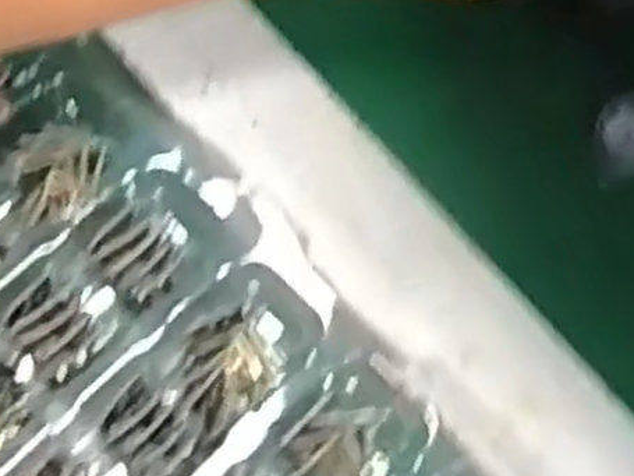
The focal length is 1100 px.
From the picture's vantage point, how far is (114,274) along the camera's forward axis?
33.9cm

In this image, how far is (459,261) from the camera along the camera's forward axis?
37.6 cm

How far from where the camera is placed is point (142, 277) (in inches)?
13.29

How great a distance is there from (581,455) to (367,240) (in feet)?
0.316

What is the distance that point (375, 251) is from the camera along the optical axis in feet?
1.233

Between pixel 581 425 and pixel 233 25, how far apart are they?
181 millimetres

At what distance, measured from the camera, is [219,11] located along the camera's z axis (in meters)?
0.393

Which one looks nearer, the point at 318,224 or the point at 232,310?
the point at 232,310

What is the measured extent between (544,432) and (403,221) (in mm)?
82

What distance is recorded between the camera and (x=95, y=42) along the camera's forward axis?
1.240 ft

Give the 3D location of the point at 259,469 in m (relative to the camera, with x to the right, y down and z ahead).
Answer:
(-0.017, 0.067, 0.327)

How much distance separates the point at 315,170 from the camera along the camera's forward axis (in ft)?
1.257

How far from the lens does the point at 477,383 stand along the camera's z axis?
0.363 meters

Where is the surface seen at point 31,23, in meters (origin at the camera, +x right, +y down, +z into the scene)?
(-0.085, -0.064, 0.319)

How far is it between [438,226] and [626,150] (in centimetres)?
8.1

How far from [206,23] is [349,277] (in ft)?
0.346

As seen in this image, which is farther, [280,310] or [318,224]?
[318,224]

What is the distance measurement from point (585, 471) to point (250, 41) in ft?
0.604

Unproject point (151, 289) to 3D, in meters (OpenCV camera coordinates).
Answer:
(-0.051, 0.016, 0.337)

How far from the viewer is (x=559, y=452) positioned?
358mm

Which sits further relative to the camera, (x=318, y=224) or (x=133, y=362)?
(x=318, y=224)
